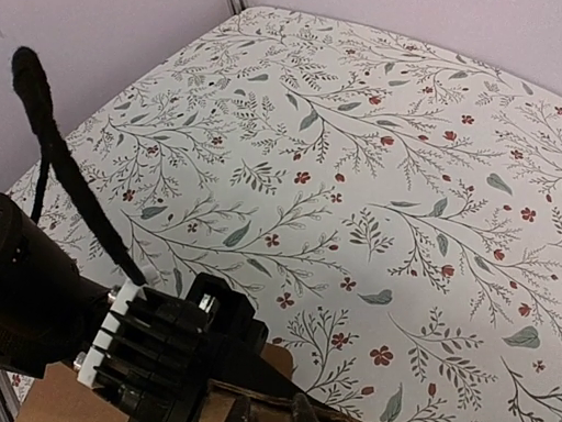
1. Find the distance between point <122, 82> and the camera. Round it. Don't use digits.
twenty-five inches
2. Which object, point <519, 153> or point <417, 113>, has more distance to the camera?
point <417, 113>
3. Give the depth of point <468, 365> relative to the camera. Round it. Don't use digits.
ten inches
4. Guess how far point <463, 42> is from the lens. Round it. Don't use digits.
eighteen inches
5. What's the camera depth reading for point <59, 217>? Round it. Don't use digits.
seventeen inches
